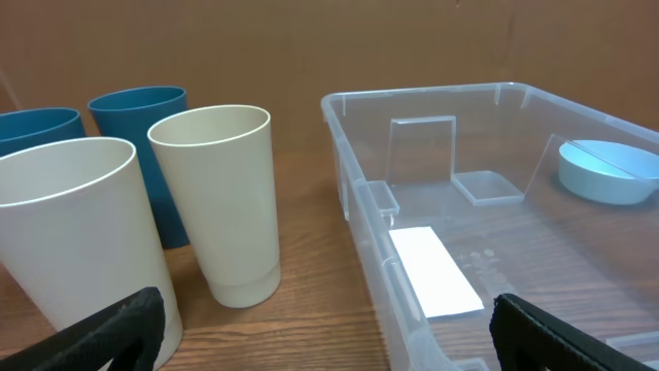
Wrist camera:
Q: I need the actual distance from the surface at (632, 31) to the surface at (205, 165), not the on-screen one. No need to be exact.
A: Roughly 756 mm in a straight line.
Q: I need the actual distance from the surface at (155, 336) to the surface at (612, 331), not the on-screen one. No need to be exact.
A: Roughly 343 mm in a straight line.
Q: I need the actual distance from the surface at (28, 41) to the surface at (295, 347), not the on-screen one. No need to be exact.
A: Roughly 587 mm in a straight line.
Q: closer one? the surface at (155, 336) / the surface at (28, 41)
A: Looks like the surface at (155, 336).
Q: The surface at (205, 165) — depth? No need to be exact.
A: It's about 222 mm away.
